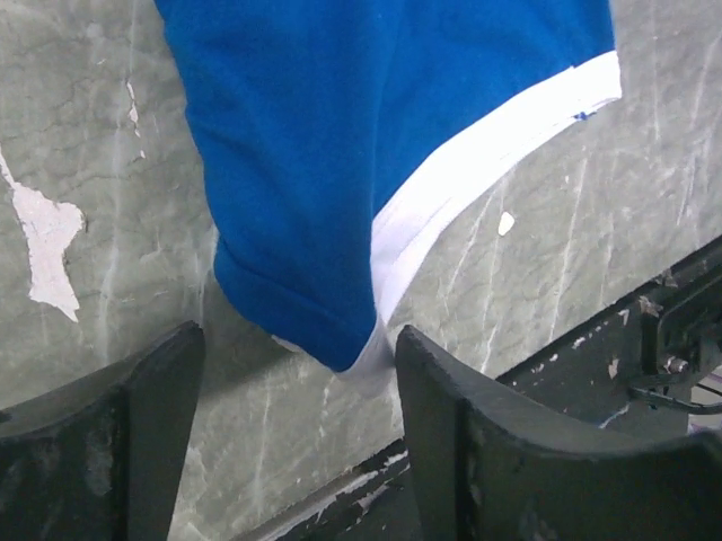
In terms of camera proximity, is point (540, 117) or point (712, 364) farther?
point (712, 364)

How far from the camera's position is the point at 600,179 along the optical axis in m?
0.25

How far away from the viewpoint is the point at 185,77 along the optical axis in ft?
0.42

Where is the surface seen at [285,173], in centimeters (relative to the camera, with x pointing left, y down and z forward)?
(2.0, -2.6, 12.9)

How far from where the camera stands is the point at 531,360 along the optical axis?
254 mm

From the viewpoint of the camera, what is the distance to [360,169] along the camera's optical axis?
12.8 cm

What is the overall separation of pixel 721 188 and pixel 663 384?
5.02 inches

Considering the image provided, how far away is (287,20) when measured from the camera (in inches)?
4.84

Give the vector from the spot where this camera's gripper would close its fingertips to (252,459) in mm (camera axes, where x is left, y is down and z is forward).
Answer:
(20, 50, 26)

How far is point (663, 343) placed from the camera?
30.2cm

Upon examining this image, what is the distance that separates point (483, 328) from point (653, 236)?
13.5 centimetres

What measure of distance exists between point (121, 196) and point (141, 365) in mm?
57

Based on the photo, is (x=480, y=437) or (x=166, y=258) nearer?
(x=480, y=437)

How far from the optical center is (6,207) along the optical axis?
0.387ft

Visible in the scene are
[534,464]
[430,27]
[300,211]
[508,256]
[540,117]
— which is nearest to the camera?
[534,464]

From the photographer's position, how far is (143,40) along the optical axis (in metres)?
0.13

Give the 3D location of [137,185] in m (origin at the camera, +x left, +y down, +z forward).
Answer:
(0.064, -0.024, 0.135)

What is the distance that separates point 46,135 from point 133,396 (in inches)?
3.07

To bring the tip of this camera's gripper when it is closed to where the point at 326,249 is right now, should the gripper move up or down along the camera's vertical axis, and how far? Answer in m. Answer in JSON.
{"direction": "up", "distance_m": 0.024}

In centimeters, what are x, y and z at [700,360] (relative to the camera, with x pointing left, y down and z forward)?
(-21.5, 5.7, 32.8)

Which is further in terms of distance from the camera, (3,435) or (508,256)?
(508,256)

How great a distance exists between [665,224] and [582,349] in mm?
91

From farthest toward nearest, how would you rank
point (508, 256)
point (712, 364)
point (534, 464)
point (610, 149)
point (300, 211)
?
point (712, 364)
point (610, 149)
point (508, 256)
point (300, 211)
point (534, 464)

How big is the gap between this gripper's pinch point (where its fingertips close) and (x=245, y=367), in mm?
31

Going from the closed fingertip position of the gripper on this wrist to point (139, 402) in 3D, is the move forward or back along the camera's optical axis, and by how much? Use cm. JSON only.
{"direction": "back", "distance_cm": 5.8}

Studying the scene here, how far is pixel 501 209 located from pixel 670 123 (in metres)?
0.13

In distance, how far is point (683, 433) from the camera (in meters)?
0.36
